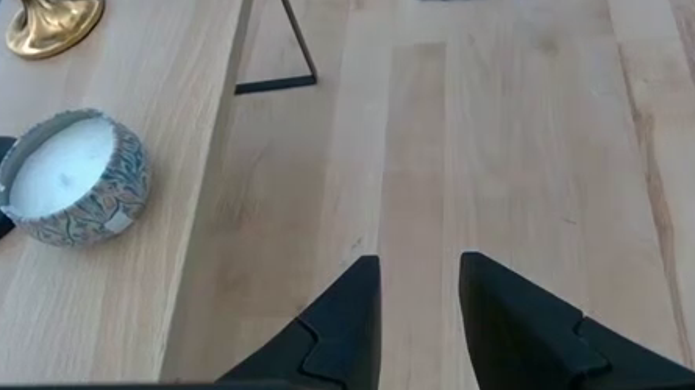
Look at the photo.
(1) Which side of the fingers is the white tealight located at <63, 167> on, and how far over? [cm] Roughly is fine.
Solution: 14 centimetres to the left
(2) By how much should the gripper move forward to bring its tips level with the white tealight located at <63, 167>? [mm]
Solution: 113 millimetres
